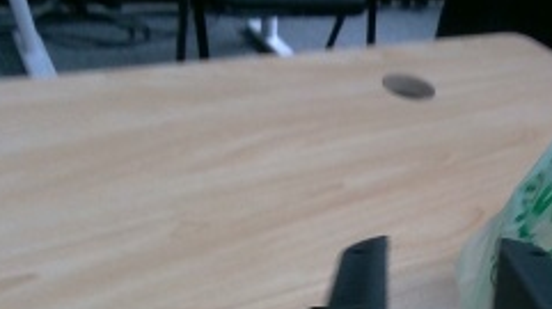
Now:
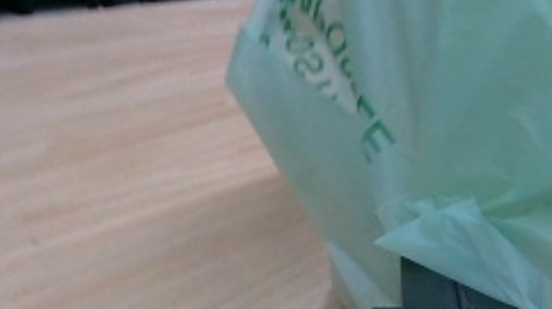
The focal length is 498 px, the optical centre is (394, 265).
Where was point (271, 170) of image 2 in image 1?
hidden
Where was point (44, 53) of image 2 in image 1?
[165, 111]
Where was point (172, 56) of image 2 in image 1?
[288, 121]
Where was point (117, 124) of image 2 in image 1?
[238, 207]
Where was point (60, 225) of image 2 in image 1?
out of view
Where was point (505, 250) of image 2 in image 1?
out of view
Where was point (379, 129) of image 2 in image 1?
out of view
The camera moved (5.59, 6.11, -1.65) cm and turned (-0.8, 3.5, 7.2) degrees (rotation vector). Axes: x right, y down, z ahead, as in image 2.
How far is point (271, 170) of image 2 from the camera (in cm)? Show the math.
In image 1: hidden, so can't triangulate
Depth ≈ 29.0 cm
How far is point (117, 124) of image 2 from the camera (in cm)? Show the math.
In image 1: (238, 207)
Lens distortion: small
Without the rotation = (238, 207) rotated by (0.8, -3.5, -7.2) degrees = (197, 221)
Disparity in y = 221 − 124 = 97 px
Pixels from centre = 221 − 265 = -44 px
Depth = (focal length × move down − pixels from centre × move ahead) / disparity = (498 × 6.11 − (-44) × (-1.65)) / 97 = (3042.78 − 72.6) / 97 = 2970.18 / 97 = 30.6 cm
